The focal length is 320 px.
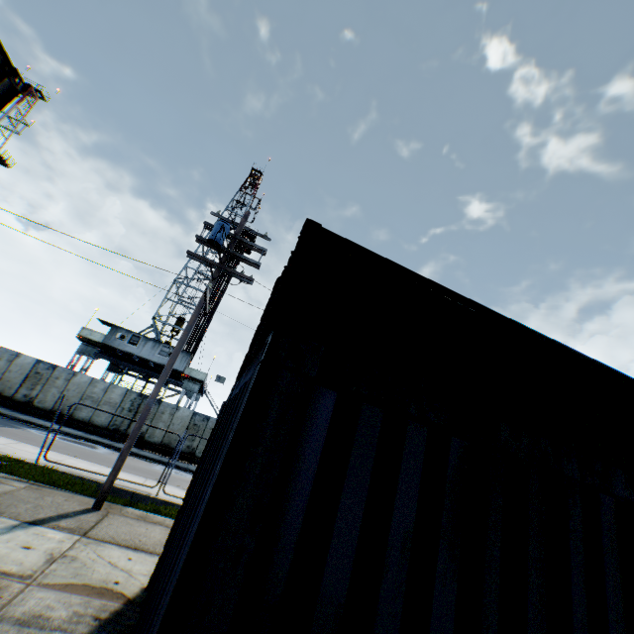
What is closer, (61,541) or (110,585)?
(110,585)

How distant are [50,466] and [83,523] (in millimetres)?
4504

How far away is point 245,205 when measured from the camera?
41.5 meters

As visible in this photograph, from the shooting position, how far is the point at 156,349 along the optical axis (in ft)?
91.3

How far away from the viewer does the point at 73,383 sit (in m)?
22.2

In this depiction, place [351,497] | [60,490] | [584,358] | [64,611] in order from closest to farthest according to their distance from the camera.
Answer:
1. [351,497]
2. [64,611]
3. [584,358]
4. [60,490]

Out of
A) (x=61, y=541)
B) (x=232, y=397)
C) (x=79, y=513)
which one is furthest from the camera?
(x=79, y=513)

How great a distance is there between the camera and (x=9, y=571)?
432 centimetres

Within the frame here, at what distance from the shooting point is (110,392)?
22.7 m

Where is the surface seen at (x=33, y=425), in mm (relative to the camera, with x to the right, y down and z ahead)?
(-16423, 6277, 18344)

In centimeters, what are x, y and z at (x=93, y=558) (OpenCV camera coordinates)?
(-380, 410, 539)

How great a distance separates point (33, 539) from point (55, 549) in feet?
1.54

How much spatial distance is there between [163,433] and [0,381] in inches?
427

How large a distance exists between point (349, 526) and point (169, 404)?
83.2 feet

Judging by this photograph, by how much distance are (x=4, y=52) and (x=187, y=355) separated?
2639 centimetres

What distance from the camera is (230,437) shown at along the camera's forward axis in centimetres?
155

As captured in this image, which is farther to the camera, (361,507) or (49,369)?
(49,369)

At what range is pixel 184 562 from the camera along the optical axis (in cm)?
125

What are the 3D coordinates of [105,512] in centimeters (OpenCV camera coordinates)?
(-514, 475, 770)

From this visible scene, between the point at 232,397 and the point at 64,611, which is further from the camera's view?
the point at 64,611

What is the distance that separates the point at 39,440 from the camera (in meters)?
14.8

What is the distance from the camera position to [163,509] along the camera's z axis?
9781 mm

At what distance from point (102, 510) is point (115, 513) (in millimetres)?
302
